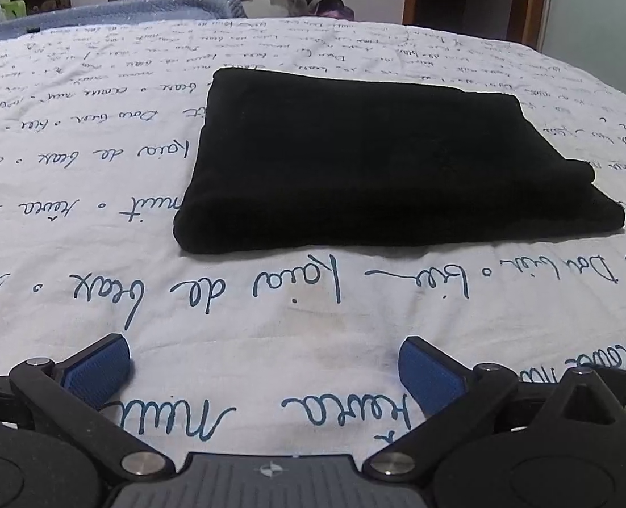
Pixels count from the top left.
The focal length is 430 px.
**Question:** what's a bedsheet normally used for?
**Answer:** covering a mattress

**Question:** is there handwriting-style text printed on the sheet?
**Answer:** yes, there is

**Question:** How far does the camera sit from the white bedsheet near <20, 213> (mm)? Roughly is fine. Use a full sentence.
**Answer:** The camera sees the white bedsheet near <20, 213> at a depth of 199 millimetres.

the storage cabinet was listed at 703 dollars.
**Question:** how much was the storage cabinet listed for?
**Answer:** 703 dollars

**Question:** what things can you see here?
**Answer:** folded black cloth, white sheet with writing, gripper

**Question:** In this photo, does the point near <116, 14> lie less than 2000 millimetres from the point the shot was taken from?
**Answer:** yes

